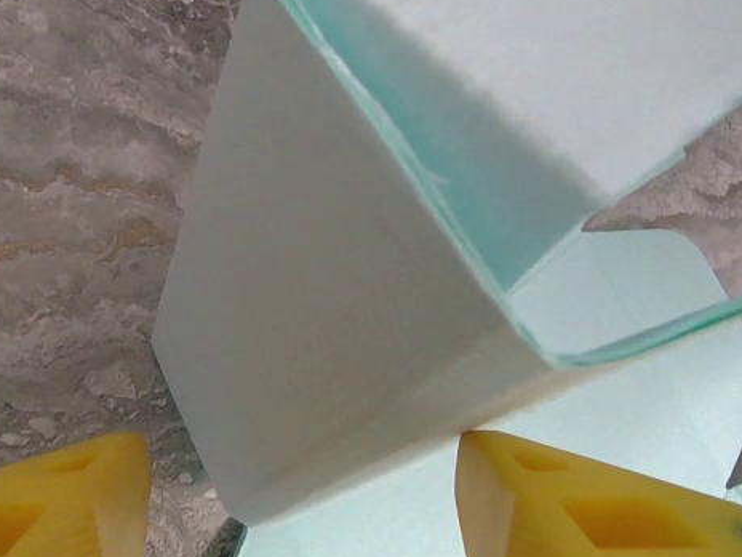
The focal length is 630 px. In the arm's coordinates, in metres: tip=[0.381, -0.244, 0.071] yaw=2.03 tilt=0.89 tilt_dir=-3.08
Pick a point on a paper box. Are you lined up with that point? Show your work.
Paper box: at (333, 328)
Going straight down, the gripper lands at: (282, 468)
Offset right in the picture ≈ -0.008 m (measured parallel to the ground, though from here the point appears right of the landing spot)
Offset up in the picture ≈ 0.016 m
Picture right, in the arm's axes = (cos(yaw), sin(yaw)) = (cos(2.03), sin(2.03)) = (-0.443, 0.896)
Picture up, in the arm's axes = (-sin(yaw), cos(yaw)) = (-0.896, -0.443)
Move = offset right × picture right + offset up × picture up = -0.008 × (-0.443, 0.896) + 0.016 × (-0.896, -0.443) = (-0.011, -0.014) m
Goal = tip + move = (0.381, -0.244) + (-0.011, -0.014) = (0.370, -0.258) m
Distance to move = √((-0.011)² + (-0.014)²) = 0.018 m
Lined up (within 0.02 m)? 0.018 < 0.02, so yes
